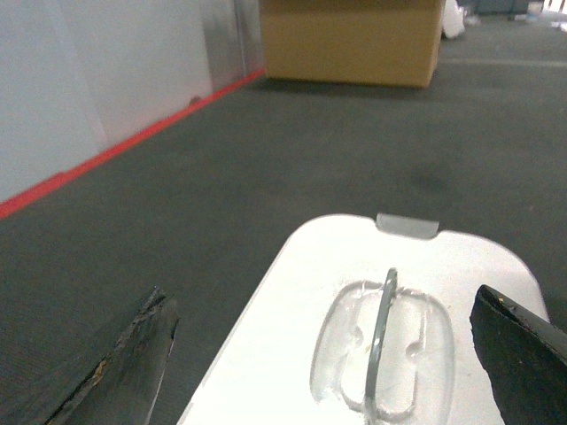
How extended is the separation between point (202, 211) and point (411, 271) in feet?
0.898

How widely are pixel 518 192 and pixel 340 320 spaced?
1.095 feet

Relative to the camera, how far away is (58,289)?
356 millimetres

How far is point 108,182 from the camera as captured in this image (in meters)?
0.551

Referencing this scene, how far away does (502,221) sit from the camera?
1.351 feet

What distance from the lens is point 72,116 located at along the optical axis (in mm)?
612

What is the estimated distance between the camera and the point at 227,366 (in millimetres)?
261

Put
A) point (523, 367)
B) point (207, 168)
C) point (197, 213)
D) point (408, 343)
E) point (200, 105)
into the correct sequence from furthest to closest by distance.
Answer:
point (200, 105) > point (207, 168) > point (197, 213) > point (408, 343) > point (523, 367)

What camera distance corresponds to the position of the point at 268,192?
50.1 cm

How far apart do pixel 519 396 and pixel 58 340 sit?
343 millimetres

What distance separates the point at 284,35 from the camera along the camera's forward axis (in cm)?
95.7

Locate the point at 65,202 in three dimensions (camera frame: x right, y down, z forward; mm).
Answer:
(-324, -25, 507)

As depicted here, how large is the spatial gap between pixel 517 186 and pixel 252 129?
473 millimetres

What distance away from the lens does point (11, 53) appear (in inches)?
20.08

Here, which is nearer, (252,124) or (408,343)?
(408,343)

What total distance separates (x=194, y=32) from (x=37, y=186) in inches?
21.58

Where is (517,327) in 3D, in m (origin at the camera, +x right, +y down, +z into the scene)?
(0.053, 0.025, 0.083)

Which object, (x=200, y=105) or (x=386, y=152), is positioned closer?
(x=386, y=152)

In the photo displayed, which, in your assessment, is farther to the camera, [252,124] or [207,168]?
[252,124]

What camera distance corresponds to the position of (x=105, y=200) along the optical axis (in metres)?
0.506

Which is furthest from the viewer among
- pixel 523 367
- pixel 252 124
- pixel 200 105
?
pixel 200 105

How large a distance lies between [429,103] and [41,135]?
0.760m

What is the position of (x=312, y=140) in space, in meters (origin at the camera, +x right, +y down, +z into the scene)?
(0.038, -0.146, 0.653)
